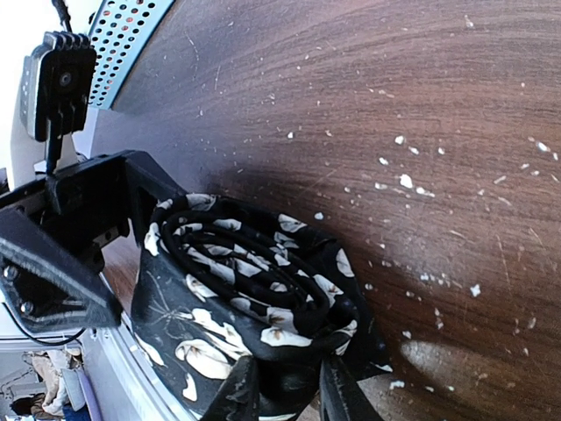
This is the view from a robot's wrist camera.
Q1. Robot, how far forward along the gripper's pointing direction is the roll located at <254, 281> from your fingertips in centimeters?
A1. 1.7 centimetres

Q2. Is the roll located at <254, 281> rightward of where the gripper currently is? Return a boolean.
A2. false

